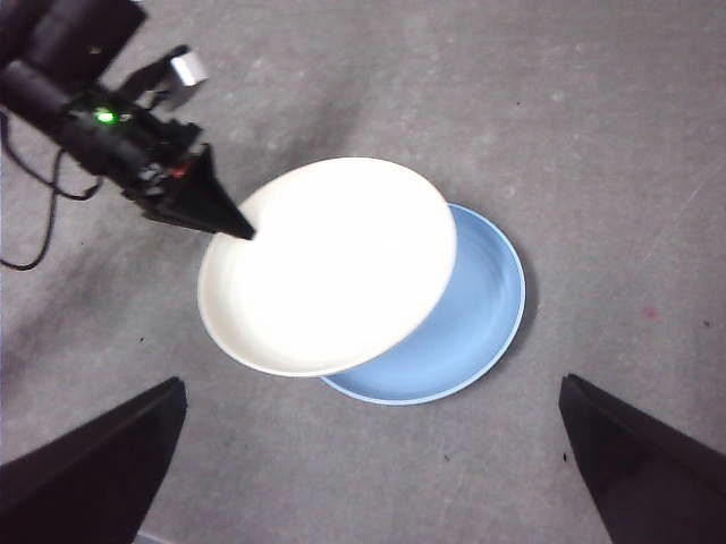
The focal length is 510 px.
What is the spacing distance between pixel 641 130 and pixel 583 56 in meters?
0.132

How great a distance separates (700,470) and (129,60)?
914 mm

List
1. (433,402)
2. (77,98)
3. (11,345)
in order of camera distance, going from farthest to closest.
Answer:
(11,345) > (433,402) > (77,98)

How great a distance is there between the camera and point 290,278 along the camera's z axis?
0.398m

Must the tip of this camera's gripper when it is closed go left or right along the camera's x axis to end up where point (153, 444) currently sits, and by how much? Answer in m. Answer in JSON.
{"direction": "left", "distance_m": 0.047}

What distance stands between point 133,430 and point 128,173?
290mm

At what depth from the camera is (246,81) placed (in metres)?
0.700

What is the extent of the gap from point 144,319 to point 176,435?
1.411 ft

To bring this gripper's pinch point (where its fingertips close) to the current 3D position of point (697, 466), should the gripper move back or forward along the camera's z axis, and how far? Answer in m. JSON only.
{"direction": "back", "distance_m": 0.043}

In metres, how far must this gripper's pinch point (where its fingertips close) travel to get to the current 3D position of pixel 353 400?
0.303

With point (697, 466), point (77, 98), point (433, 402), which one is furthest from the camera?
point (433, 402)

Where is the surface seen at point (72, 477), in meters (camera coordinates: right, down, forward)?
(-0.049, 0.034, 0.084)

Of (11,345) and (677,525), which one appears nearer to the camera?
(677,525)

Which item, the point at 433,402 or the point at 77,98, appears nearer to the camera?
the point at 77,98

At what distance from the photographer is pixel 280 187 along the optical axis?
0.422 m

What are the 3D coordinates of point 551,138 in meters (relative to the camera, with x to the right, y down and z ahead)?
(0.182, -0.133, 0.520)

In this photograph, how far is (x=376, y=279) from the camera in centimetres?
38.2

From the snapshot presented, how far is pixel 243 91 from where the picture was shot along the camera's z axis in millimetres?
690

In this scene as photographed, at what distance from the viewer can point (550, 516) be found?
339 millimetres

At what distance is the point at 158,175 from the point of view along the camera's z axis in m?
0.353

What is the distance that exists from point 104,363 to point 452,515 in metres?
0.348

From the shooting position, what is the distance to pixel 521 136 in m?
0.531

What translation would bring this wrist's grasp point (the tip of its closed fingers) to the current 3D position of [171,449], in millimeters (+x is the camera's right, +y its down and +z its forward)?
(-47, 11, -6)

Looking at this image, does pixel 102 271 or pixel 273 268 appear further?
pixel 102 271

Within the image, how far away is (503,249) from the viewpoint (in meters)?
0.437

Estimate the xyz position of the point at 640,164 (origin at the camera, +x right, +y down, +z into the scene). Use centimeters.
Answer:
(24.9, -9.8, 47.7)

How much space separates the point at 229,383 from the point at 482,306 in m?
0.229
